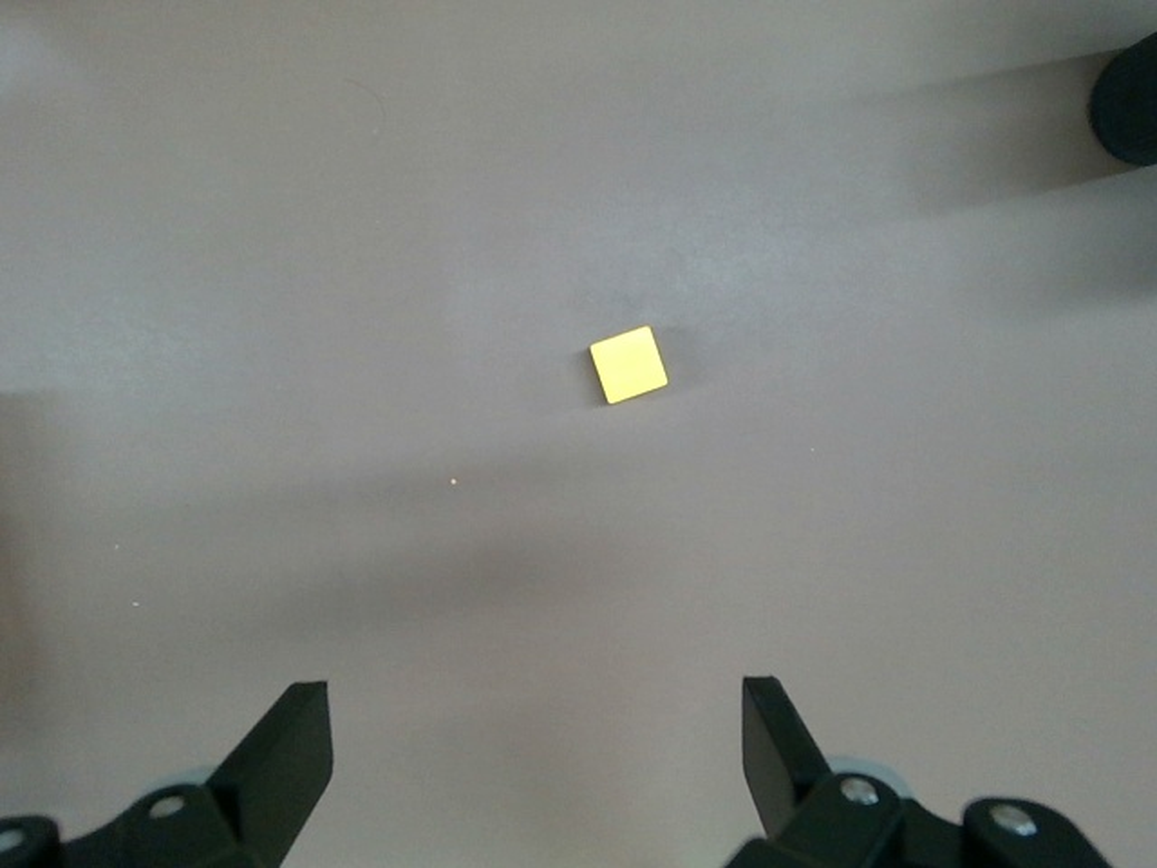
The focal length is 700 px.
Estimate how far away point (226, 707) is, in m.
0.639
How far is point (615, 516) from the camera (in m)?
0.607
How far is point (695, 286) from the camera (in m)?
0.580
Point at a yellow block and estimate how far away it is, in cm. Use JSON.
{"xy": [628, 362], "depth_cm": 54.3}
